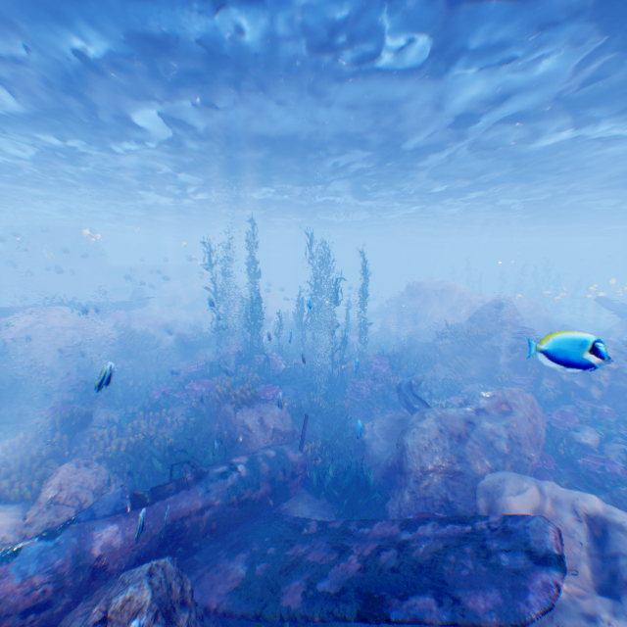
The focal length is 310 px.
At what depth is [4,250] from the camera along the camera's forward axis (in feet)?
121

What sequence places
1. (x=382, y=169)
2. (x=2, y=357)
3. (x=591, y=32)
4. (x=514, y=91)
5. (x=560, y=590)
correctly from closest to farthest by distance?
(x=560, y=590), (x=591, y=32), (x=514, y=91), (x=2, y=357), (x=382, y=169)

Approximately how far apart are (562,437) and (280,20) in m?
15.9

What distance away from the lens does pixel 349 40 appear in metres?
9.20

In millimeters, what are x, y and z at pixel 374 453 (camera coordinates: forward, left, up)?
(10344, -2020, -4606)

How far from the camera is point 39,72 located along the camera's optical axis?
11.0 meters

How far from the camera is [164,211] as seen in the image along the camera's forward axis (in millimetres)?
36500

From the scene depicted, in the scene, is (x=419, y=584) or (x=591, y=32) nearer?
(x=419, y=584)

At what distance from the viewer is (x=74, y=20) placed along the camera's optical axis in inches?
339

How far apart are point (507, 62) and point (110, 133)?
1749cm

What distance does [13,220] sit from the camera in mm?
46250

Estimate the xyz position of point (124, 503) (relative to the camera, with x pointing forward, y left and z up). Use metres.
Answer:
(5.57, 3.35, -3.37)

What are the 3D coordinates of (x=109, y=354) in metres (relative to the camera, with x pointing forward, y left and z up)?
(17.77, 11.58, -2.30)

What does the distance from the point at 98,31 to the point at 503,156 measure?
1925cm

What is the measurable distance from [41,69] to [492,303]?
22497 mm

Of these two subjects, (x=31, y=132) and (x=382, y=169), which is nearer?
(x=31, y=132)

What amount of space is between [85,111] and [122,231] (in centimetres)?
5080

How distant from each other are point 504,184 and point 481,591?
87.7ft

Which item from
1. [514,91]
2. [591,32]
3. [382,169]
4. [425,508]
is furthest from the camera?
[382,169]

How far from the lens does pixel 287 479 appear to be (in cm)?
833

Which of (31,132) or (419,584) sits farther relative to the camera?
(31,132)

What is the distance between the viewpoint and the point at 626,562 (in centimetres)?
500

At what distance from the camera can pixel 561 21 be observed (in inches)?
329
